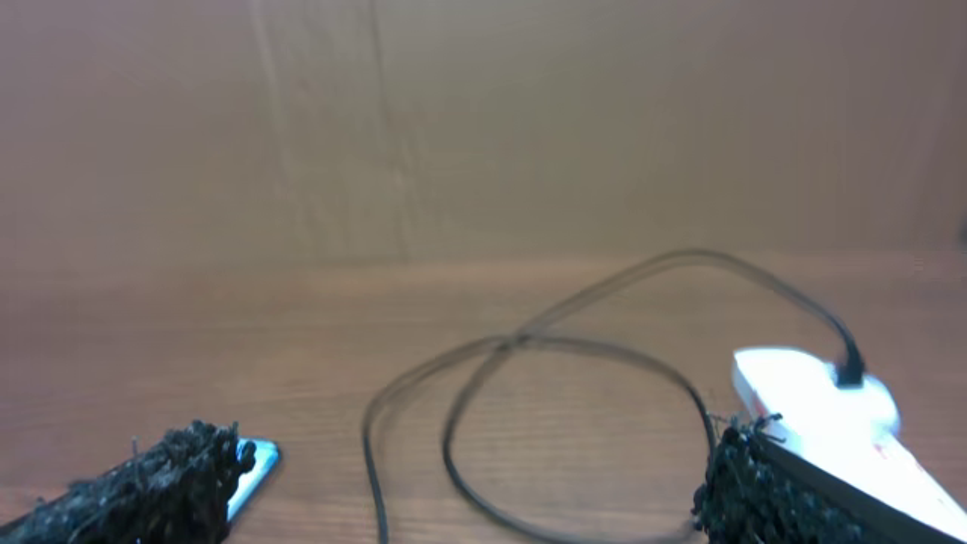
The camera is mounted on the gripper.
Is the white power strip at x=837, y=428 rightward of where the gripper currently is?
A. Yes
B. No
A
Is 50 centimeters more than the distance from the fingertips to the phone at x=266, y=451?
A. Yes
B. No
A
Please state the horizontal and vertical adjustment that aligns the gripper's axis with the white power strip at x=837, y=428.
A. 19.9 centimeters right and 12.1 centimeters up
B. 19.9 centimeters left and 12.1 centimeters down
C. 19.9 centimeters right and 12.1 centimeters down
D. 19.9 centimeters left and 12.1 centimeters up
C
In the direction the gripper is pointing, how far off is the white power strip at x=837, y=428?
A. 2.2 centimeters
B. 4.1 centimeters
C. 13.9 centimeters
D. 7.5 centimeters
C
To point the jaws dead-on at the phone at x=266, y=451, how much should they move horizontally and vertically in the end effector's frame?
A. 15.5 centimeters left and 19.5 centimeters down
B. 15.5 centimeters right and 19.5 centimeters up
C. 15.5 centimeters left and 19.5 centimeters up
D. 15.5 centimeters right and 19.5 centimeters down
A
